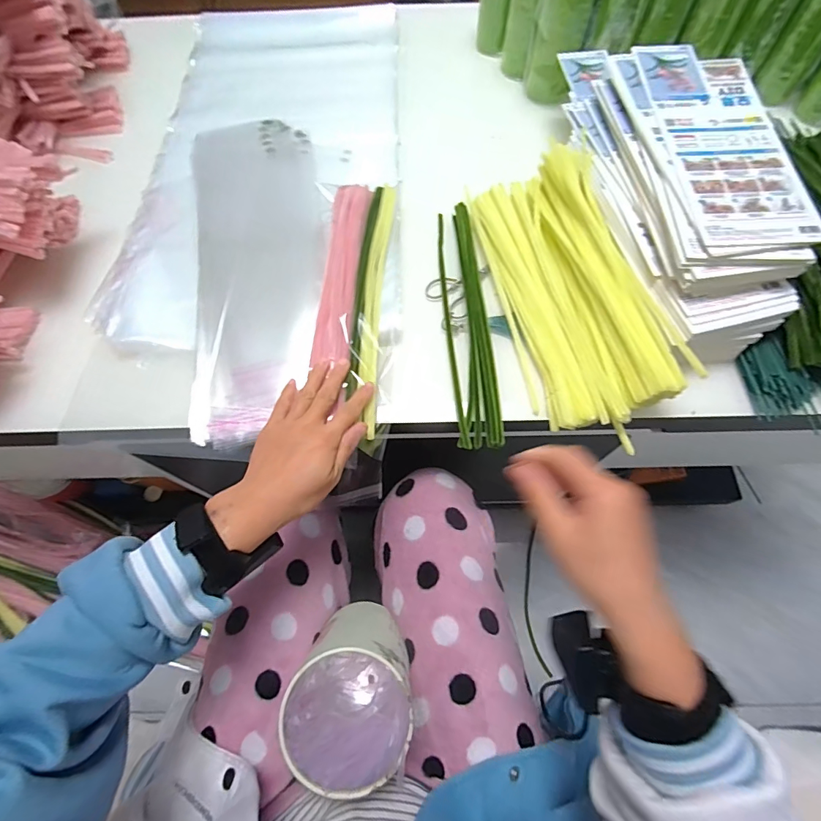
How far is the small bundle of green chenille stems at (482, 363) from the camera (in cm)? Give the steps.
Edge pixels: (455, 206), (485, 447)
True size ≈ 25.7 cm
Size in the image = sqrt((485 - 455)^2 + (447 - 206)^2) = 243 px
Focal length ≈ 440 px
Depth = focal length * true size / size in the image = 440 * 25.7 / 243 = 46.5 cm
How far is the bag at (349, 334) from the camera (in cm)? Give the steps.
Edge pixels: (386, 186), (362, 450)
True size ≈ 27.9 cm
Size in the image = sqrt((386 - 362)^2 + (450 - 186)^2) = 265 px
Depth = focal length * true size / size in the image = 440 * 27.9 / 265 = 46.3 cm
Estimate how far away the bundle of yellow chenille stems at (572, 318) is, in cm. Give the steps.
Edge pixels: (486, 189), (632, 452)
True size ≈ 30.9 cm
Size in the image = sqrt((632 - 486)^2 + (452 - 189)^2) = 301 px
Depth = focal length * true size / size in the image = 440 * 30.9 / 301 = 45.2 cm
